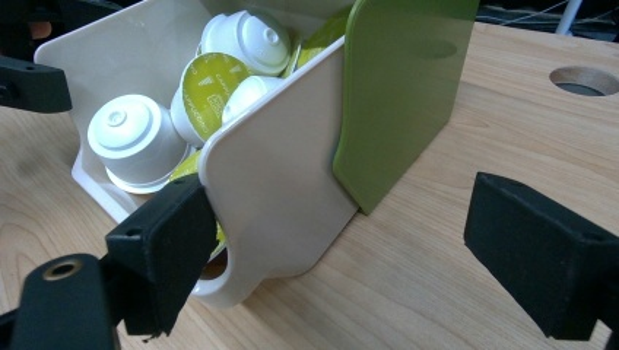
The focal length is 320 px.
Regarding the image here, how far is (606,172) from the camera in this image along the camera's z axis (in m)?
0.201

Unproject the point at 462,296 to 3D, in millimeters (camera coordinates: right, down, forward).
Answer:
(77, 61, 158)

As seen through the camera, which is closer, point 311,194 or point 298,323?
point 311,194

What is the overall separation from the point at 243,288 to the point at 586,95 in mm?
305

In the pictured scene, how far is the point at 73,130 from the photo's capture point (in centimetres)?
31.0

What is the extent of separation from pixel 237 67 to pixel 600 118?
0.869ft

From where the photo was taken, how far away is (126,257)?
6.0 centimetres

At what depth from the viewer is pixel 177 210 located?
69 millimetres

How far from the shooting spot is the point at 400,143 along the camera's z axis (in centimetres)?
18.6

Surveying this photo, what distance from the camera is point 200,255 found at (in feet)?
0.259

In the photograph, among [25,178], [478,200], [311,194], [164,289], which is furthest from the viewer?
[25,178]

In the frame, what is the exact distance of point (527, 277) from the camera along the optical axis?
7.5 centimetres

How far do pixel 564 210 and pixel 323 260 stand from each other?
0.127 m

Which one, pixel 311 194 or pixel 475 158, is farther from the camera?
pixel 475 158

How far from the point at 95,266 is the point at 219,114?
0.100 m

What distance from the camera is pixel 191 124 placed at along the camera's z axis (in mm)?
148

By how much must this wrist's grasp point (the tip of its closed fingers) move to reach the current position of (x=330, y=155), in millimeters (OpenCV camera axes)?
(0, -15, 20)

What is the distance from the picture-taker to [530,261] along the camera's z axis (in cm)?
7.4

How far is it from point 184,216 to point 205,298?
47mm

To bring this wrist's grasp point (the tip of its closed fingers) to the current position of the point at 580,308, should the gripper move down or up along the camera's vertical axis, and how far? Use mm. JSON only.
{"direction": "down", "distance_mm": 21}

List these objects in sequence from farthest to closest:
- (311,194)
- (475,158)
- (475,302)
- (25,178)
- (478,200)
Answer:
(25,178) → (475,158) → (475,302) → (311,194) → (478,200)

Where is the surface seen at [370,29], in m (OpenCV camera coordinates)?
(0.022, -0.052, 0.113)

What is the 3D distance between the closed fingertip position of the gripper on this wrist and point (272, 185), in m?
0.026

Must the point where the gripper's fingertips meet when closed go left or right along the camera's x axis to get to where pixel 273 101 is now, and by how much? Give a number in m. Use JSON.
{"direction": "left", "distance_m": 0.018}

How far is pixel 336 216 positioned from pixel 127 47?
5.81 inches

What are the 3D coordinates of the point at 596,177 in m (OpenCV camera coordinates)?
(0.182, 0.002, 0.199)
